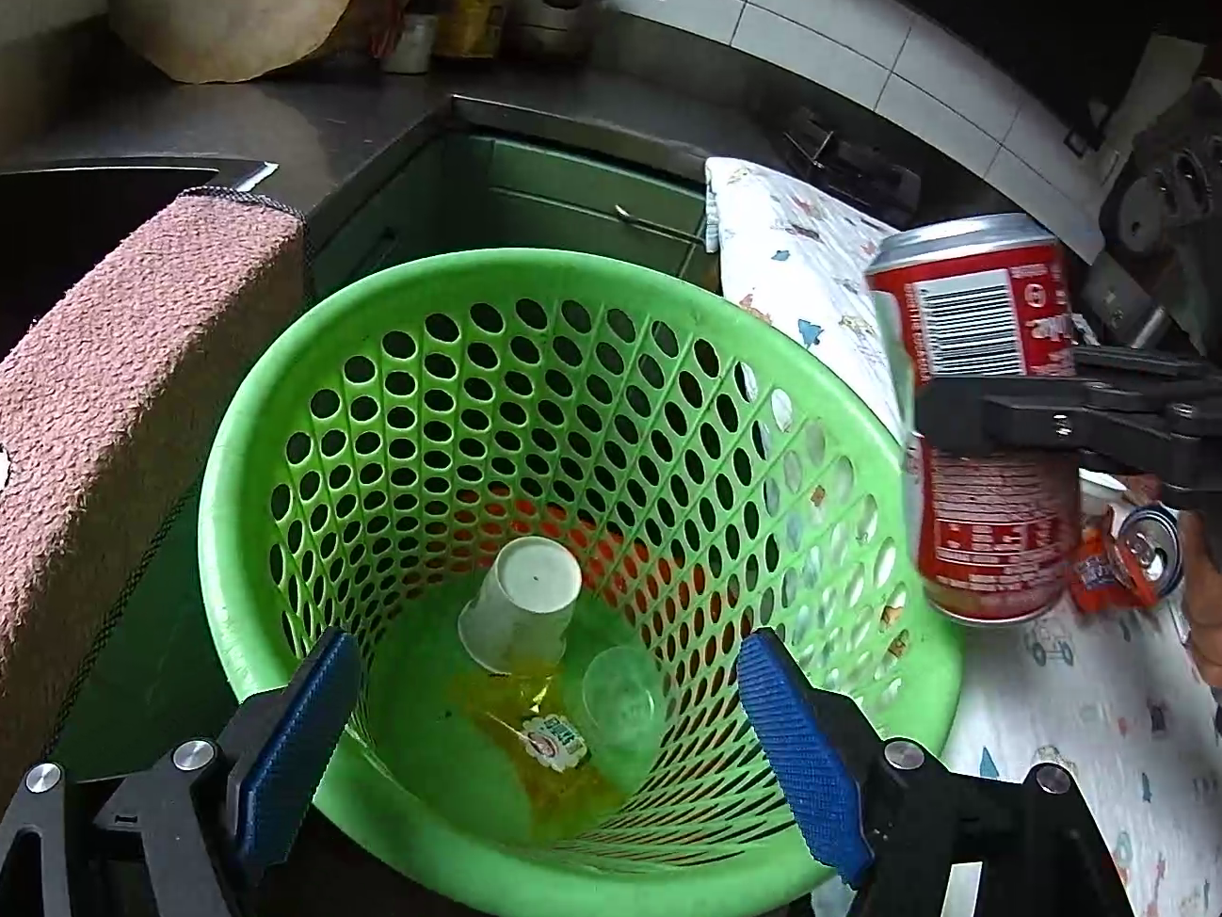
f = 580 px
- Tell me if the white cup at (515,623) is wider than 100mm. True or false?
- false
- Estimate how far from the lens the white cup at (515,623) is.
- 335mm
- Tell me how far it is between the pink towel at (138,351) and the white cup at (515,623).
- 249mm
